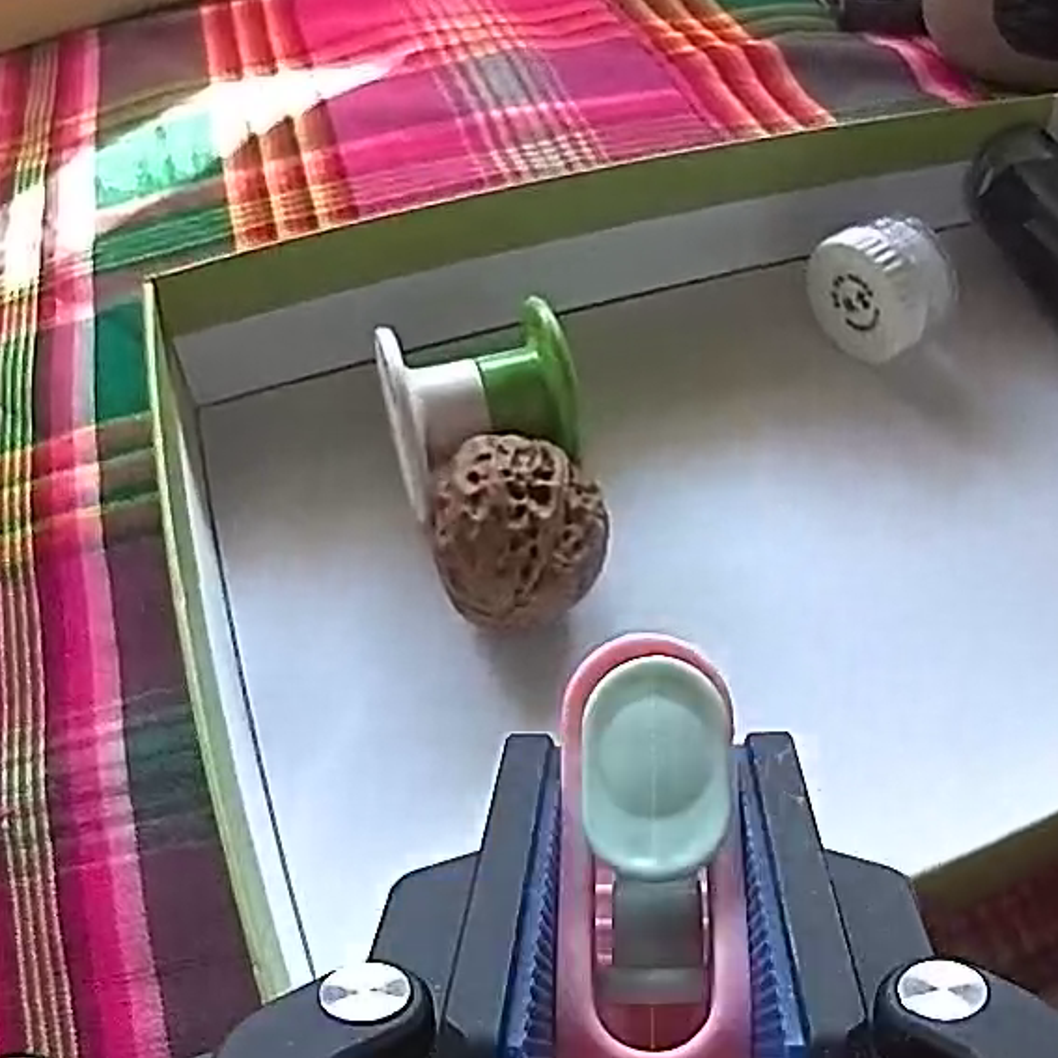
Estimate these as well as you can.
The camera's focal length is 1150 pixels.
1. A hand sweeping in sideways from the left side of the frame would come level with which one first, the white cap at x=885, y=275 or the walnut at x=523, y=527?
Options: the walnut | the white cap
the walnut
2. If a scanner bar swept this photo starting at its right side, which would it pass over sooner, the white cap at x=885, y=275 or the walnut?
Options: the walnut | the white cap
the white cap
